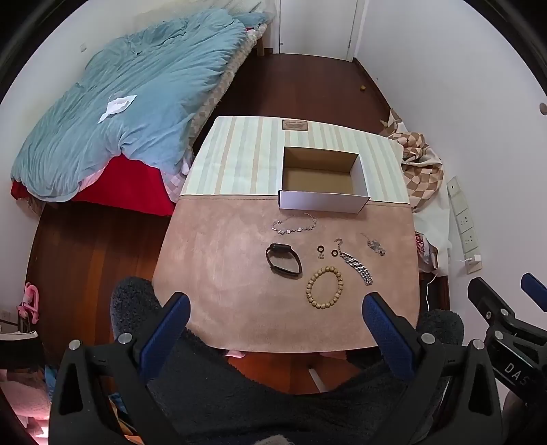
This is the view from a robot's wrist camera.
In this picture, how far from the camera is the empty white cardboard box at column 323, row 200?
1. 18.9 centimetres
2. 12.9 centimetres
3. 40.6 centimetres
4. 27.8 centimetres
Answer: 3.
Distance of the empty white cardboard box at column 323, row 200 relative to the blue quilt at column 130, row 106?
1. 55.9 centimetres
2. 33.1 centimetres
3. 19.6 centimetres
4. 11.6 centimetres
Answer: 1.
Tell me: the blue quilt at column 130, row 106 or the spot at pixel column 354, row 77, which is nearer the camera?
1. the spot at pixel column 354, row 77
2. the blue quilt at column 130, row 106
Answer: 2.
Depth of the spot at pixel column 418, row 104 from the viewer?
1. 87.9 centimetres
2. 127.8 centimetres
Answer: 1.
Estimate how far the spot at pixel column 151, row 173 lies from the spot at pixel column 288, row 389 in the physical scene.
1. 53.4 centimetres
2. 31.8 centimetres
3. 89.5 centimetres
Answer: 3.
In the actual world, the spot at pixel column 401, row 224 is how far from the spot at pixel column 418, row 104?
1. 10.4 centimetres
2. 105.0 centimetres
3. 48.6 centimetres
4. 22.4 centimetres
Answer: 2.
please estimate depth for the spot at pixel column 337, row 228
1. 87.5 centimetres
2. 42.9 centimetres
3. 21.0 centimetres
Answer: 2.
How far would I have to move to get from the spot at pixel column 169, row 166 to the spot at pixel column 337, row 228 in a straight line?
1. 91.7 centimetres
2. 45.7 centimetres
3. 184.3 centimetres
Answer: 2.
